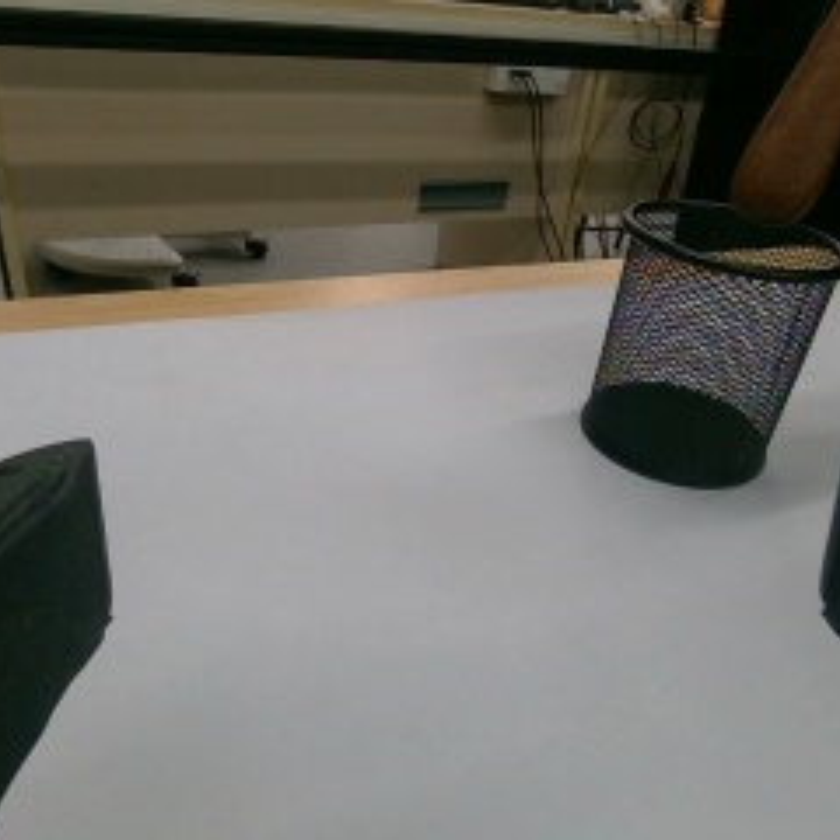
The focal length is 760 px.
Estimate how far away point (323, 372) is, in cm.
38.1
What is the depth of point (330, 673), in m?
0.220
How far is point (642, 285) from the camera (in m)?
0.299
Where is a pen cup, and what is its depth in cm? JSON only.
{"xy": [733, 278], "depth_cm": 27.1}
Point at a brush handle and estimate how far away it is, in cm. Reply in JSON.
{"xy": [778, 183], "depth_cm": 27.5}
